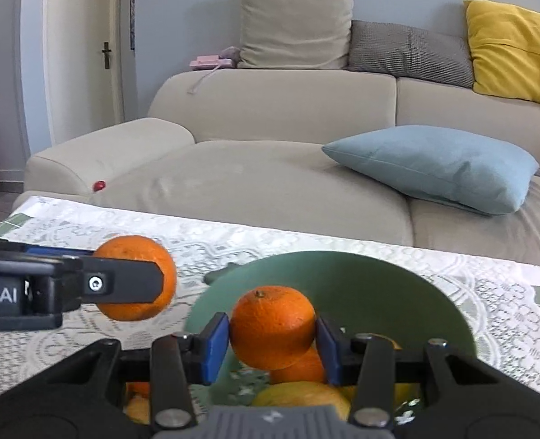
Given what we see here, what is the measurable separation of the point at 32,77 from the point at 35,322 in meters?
2.564

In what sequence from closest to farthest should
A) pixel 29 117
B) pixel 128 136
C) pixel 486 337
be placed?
pixel 486 337 < pixel 128 136 < pixel 29 117

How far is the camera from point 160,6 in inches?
54.02

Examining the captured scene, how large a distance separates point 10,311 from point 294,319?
0.103 meters

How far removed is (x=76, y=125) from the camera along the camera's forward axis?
2.380 meters

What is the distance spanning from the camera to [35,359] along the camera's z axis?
261mm

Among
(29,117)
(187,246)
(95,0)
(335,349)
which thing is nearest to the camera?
(335,349)

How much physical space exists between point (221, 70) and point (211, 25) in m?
0.283

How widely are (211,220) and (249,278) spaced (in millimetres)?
314

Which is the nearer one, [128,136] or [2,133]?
[128,136]

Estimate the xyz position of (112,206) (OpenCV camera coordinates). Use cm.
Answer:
(-33.8, -3.1, 67.3)

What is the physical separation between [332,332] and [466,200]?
1.913 feet

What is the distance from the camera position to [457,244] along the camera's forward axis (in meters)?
0.510

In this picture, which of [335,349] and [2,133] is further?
[2,133]

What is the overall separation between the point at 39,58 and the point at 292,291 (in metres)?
2.615

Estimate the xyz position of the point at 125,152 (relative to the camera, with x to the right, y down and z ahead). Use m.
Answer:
(-0.440, -0.207, 0.956)

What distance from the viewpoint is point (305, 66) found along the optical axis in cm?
120.6

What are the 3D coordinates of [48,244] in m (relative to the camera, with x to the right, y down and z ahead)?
(-0.377, 0.037, 0.487)

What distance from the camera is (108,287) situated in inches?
4.54

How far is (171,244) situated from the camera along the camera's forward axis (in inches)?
19.27

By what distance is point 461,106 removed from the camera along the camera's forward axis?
1.024m

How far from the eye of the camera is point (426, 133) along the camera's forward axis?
68.7 cm

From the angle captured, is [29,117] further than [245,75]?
Yes
